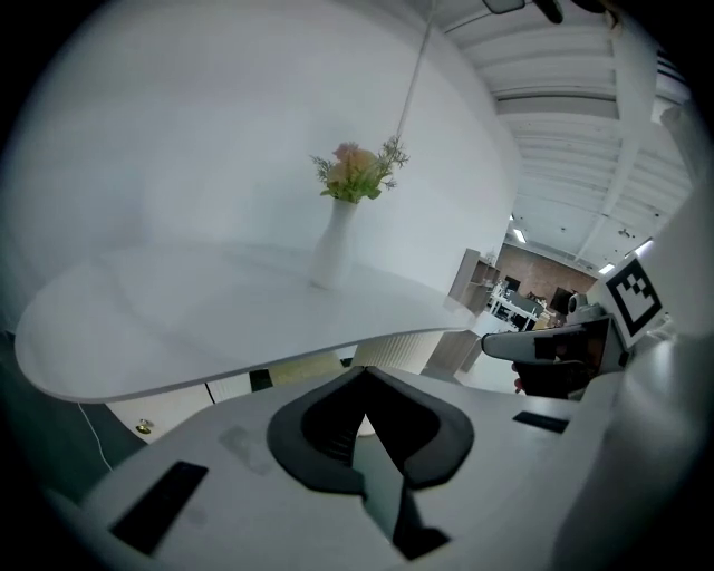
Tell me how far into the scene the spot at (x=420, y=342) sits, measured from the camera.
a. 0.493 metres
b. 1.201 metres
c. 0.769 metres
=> a. 0.493 metres
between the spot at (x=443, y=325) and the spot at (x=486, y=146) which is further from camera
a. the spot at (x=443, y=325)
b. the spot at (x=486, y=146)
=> b. the spot at (x=486, y=146)
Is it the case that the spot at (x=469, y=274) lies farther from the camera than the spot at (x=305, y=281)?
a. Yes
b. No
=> a. Yes
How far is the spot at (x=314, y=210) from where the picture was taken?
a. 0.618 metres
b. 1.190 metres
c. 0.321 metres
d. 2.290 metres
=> a. 0.618 metres
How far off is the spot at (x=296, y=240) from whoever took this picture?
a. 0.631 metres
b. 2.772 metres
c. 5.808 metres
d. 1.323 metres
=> a. 0.631 metres
